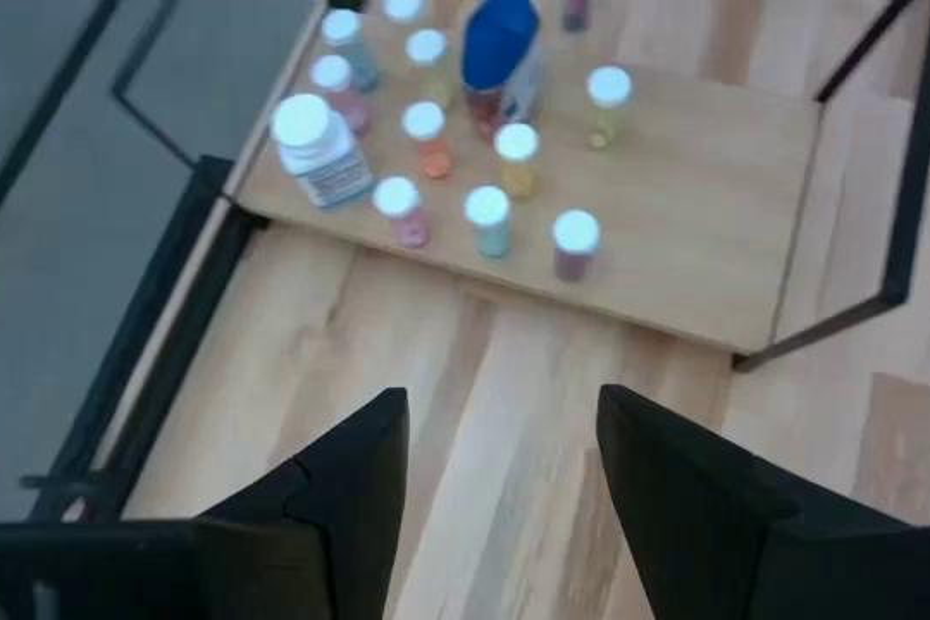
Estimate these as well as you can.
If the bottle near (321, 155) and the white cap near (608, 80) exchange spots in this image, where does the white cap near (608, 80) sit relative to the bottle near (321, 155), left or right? left
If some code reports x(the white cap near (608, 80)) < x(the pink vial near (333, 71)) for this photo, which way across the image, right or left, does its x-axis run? left
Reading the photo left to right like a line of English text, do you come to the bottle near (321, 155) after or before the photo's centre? before
